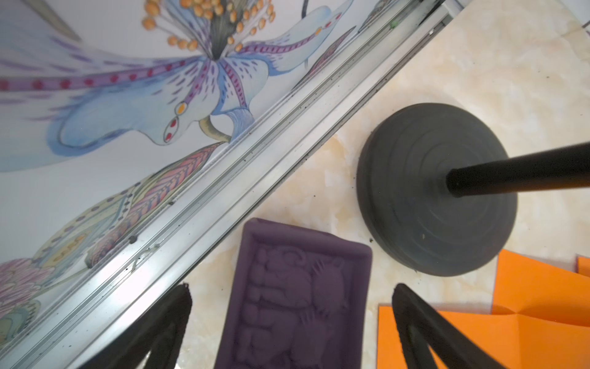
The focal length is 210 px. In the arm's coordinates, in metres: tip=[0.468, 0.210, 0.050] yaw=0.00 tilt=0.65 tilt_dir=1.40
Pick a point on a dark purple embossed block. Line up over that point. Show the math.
Dark purple embossed block: pixel (297, 303)
Spot straight below the gripper: (292, 297)
Gap right in the picture: about -0.001 m
Gap up in the picture: about 0.005 m, after correcting for the viewing angle (in raw pixels, the point is below the landing spot)
Picture right, in the arm's axes = (cos(yaw), sin(yaw)) = (cos(0.00), sin(0.00)) = (1.000, 0.000)
Picture up, in the arm's axes = (-sin(yaw), cos(yaw)) = (0.000, 1.000)
Move = gap right * picture right + gap up * picture up = -0.001 * (1.000, 0.000) + 0.005 * (0.000, 1.000) = (-0.001, 0.005) m
Goal = tip + move = (0.468, 0.210) + (-0.001, 0.005) = (0.467, 0.215) m
Length of the move = sqrt((-0.001)^2 + 0.005^2) = 0.005 m
Lined up already (within 0.02 m)? 0.005 < 0.02, so yes
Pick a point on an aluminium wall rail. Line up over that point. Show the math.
Aluminium wall rail: pixel (223, 207)
Spot straight below the gripper: (292, 297)
Gap right in the picture: about -0.049 m
Gap up in the picture: about 0.043 m
Picture right, in the arm's axes = (cos(yaw), sin(yaw)) = (cos(0.00), sin(0.00)) = (1.000, 0.000)
Picture up, in the arm's axes = (-sin(yaw), cos(yaw)) = (0.000, 1.000)
Move = gap right * picture right + gap up * picture up = -0.049 * (1.000, 0.000) + 0.043 * (0.000, 1.000) = (-0.049, 0.043) m
Goal = tip + move = (0.468, 0.210) + (-0.049, 0.043) = (0.419, 0.253) m
Length of the move = sqrt((-0.049)^2 + 0.043^2) = 0.065 m
Lined up already (within 0.02 m)? 0.065 >= 0.02, so no
